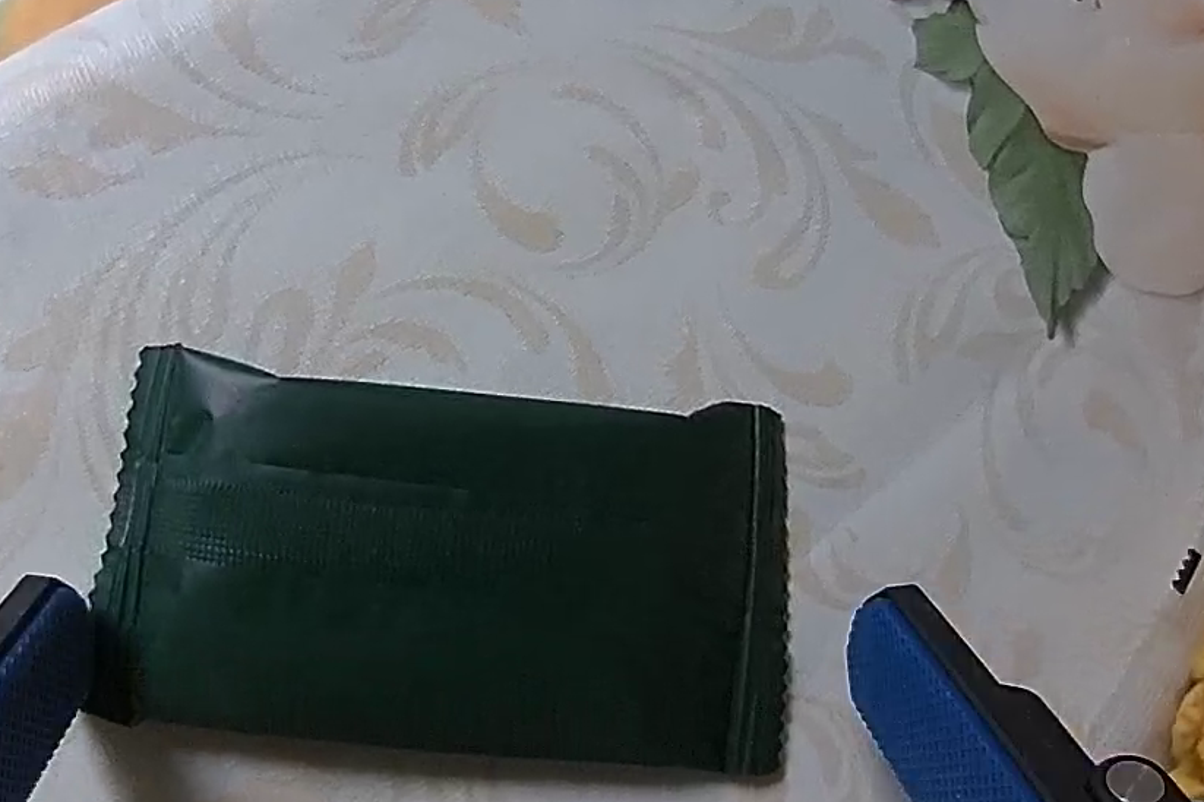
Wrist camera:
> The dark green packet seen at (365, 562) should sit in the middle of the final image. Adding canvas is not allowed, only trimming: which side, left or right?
Right.
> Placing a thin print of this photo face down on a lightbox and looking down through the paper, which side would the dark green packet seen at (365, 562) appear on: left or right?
Right.
